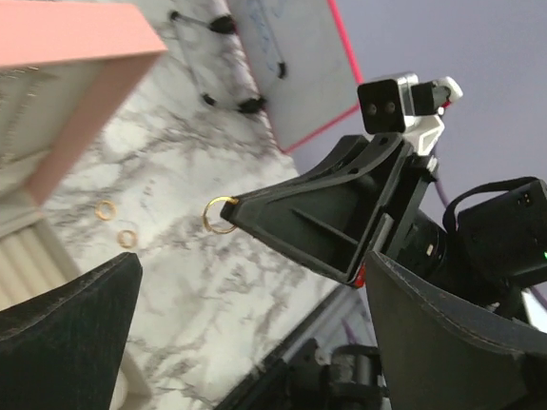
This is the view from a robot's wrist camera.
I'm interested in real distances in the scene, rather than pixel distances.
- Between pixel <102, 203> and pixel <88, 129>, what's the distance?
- Around 20.4 centimeters.
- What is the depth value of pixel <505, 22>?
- Approximately 63.0 centimeters.
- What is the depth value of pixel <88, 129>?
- Depth: 24.5 centimeters.
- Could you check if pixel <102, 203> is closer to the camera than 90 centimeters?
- yes
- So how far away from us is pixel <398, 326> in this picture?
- About 11.3 centimeters.
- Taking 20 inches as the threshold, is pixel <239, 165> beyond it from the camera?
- yes
